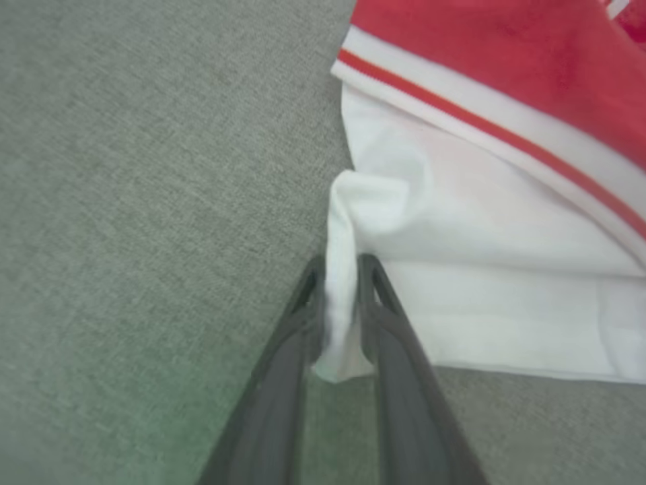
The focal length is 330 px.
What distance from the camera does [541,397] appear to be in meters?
0.109

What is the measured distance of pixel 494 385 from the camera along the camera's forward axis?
10.9cm

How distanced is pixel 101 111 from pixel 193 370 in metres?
0.096

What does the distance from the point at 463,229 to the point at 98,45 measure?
14.2cm

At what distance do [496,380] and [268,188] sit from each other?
0.105m

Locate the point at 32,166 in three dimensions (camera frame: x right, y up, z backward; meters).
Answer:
(-0.101, 0.027, -0.115)

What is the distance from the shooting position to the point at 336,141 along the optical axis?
0.122 meters

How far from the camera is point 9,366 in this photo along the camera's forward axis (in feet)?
0.344

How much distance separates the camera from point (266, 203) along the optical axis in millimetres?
115

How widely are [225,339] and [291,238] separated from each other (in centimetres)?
4.1

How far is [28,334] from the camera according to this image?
107 mm

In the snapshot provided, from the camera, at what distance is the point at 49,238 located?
112mm

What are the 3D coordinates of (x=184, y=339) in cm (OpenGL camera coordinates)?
(-4.7, -3.2, -11.0)

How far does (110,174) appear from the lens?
116 mm

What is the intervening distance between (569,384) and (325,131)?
128mm

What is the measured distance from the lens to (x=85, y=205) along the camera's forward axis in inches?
4.50

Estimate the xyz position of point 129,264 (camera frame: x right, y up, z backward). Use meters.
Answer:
(-0.066, -0.007, -0.112)

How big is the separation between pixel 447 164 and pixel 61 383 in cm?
14.8
